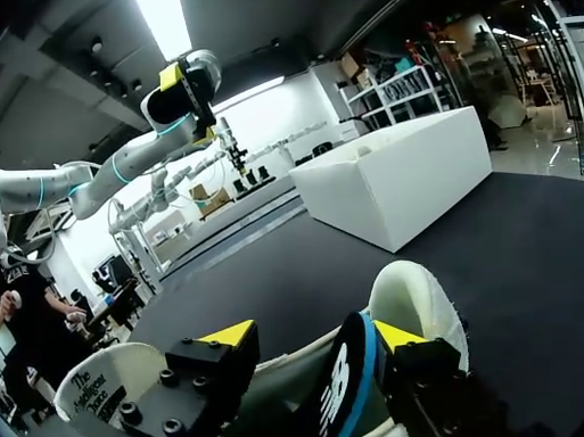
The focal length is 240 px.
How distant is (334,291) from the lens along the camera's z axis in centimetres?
30.7

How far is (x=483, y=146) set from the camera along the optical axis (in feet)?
1.09

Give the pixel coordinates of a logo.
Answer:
[336, 395]

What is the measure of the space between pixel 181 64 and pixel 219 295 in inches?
17.83

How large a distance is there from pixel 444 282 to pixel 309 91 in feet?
16.66

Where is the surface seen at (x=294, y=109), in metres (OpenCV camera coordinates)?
(0.009, -2.197, 4.484)

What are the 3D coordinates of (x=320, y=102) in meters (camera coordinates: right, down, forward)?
(0.542, -2.412, 4.543)

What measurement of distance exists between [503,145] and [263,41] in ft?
14.87

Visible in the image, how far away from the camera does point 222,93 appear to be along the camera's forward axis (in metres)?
4.11

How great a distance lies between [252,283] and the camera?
1.525 ft

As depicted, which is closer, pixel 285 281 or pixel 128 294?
pixel 285 281

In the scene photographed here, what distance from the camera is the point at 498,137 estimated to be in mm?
2430

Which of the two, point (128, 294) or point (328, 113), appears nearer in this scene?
point (128, 294)

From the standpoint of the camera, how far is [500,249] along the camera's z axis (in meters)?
0.20

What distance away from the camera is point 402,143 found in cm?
28.2

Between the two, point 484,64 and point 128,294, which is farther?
point 484,64

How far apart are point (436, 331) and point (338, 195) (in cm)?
32.6

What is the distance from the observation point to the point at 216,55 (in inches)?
137.71
